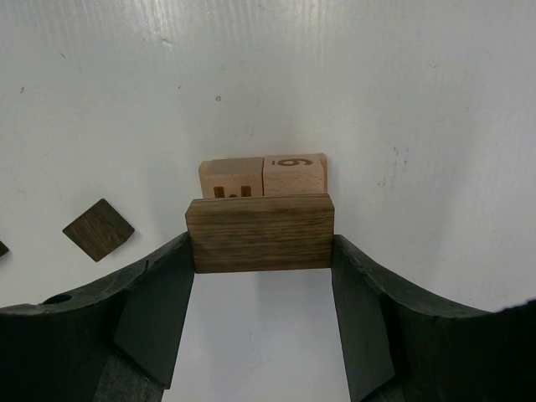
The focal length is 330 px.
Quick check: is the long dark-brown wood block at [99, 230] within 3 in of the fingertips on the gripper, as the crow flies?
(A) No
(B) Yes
(A)
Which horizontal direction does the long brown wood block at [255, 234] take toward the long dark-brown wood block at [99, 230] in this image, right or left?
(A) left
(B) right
(A)
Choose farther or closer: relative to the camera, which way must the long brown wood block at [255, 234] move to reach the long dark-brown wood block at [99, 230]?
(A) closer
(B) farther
(B)
